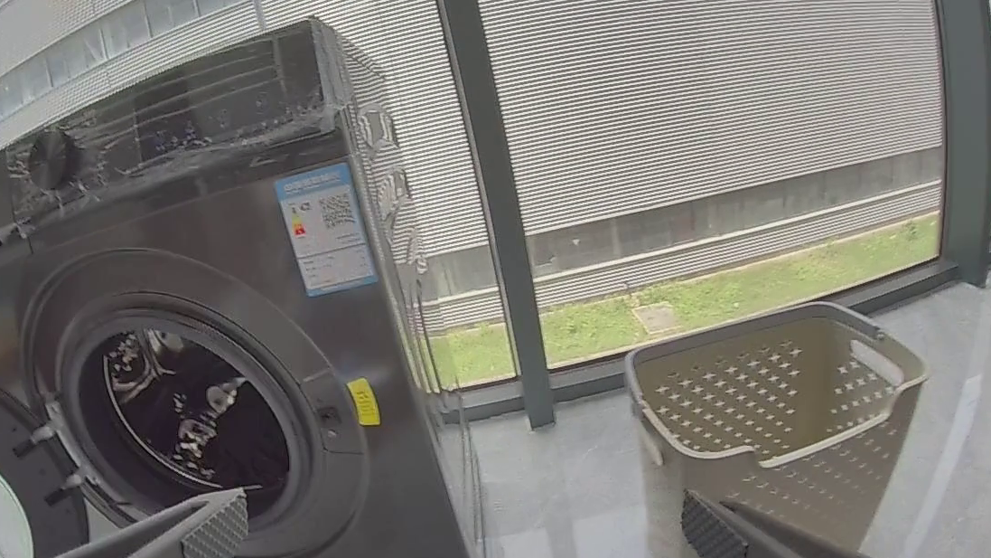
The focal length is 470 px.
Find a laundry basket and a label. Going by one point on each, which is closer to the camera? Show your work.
Laundry basket: pixel (785, 412), depth ≈ 67.1 cm
Label: pixel (321, 214), depth ≈ 39.6 cm
Compare the depths: 39.6 < 67.1
Closer: label
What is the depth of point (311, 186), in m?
0.39
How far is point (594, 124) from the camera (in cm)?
98.3
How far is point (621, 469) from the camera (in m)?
0.87
